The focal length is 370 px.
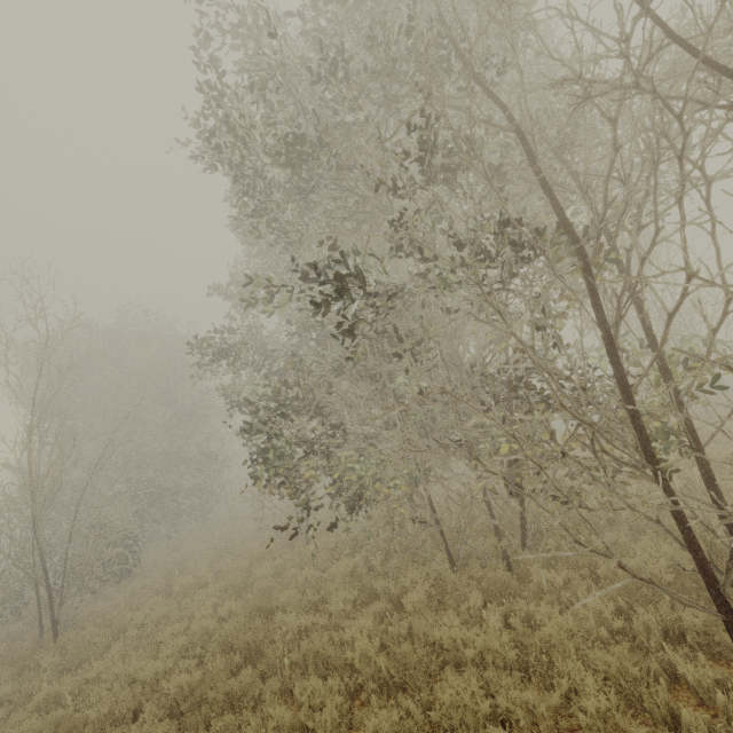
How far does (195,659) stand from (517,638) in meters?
6.10

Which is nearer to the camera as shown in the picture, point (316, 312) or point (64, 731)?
point (316, 312)

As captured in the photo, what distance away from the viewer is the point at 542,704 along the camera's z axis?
3477 mm

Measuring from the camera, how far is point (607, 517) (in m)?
7.40

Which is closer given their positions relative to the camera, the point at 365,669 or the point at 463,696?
the point at 463,696

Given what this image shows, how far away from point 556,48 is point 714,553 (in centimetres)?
945

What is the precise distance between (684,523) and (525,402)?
3.75 metres

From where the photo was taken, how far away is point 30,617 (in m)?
11.2

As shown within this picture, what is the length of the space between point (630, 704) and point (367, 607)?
190 inches

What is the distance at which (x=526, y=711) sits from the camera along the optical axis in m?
3.77

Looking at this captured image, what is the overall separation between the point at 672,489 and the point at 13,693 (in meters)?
13.4

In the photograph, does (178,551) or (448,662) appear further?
(178,551)

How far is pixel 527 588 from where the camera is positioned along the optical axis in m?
6.58

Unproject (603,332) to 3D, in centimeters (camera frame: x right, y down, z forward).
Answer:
(260, -37, 403)

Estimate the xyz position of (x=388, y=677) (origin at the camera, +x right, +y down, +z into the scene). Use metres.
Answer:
(0.31, 4.33, 5.10)

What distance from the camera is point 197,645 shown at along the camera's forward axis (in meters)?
7.56

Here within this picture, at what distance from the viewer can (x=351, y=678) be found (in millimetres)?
5547

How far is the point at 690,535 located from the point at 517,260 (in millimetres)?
3556

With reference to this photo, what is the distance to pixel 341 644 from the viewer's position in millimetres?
6363

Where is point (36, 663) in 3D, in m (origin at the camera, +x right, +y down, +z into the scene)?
(-8.32, 7.48, 9.23)

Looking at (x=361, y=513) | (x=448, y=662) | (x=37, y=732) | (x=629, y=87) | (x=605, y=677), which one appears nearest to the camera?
(x=629, y=87)

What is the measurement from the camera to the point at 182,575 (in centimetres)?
1445

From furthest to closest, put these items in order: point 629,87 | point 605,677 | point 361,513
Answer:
1. point 361,513
2. point 605,677
3. point 629,87
